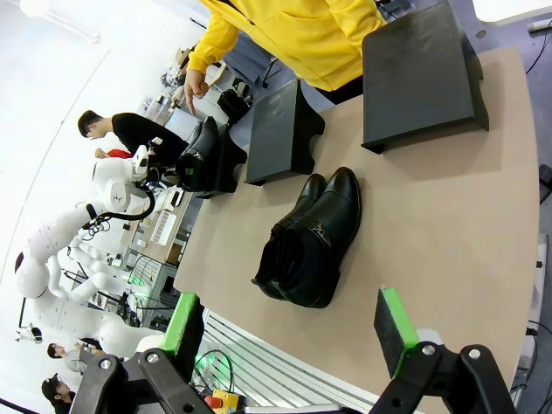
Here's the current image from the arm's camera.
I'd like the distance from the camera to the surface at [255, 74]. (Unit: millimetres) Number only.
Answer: 4150
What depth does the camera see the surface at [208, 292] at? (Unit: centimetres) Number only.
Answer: 92.6
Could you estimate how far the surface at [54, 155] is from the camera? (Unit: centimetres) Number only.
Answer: 347.2
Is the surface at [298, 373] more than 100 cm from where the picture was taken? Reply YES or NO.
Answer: NO
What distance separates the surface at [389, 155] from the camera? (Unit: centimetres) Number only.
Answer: 55.4
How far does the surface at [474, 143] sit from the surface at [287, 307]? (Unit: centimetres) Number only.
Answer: 45.5
